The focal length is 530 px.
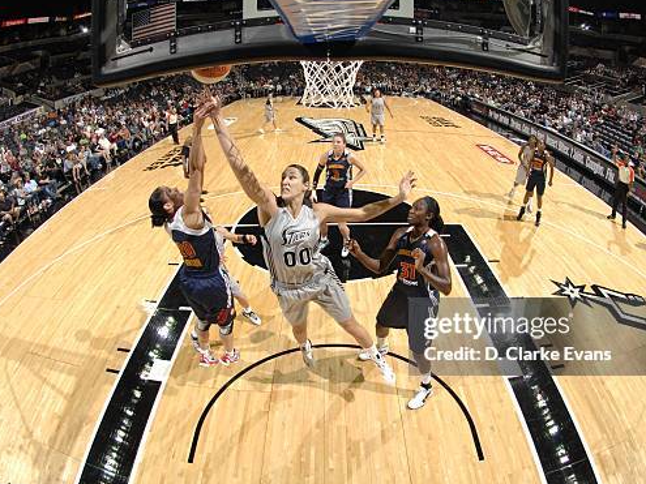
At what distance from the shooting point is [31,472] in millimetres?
4778

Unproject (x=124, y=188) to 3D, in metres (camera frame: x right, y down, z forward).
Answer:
(-4.78, -1.29, 12.83)

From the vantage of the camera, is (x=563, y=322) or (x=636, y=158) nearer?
(x=563, y=322)

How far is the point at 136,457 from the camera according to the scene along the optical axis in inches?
194

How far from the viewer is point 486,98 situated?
83.6ft

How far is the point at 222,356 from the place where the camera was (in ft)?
20.0

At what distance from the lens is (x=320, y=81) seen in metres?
21.8

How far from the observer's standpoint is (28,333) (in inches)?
273

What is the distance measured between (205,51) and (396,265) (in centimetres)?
466

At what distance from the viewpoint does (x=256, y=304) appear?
739 centimetres

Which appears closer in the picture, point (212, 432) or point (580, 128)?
point (212, 432)

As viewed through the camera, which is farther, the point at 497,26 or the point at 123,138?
the point at 123,138

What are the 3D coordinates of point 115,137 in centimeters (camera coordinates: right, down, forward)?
(-636, -320, 1635)

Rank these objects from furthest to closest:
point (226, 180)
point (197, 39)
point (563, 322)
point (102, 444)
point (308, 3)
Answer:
point (226, 180), point (563, 322), point (102, 444), point (197, 39), point (308, 3)

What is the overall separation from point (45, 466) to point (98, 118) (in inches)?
660

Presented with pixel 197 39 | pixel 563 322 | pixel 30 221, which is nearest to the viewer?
pixel 197 39

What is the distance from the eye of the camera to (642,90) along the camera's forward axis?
25.3 m

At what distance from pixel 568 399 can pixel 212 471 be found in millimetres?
3723

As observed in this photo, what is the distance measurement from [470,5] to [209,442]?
36.2 metres

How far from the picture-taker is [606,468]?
469cm

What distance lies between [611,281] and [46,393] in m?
7.83

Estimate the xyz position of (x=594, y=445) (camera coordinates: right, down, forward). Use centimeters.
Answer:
(260, 195, 495)

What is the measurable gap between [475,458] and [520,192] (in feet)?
28.1
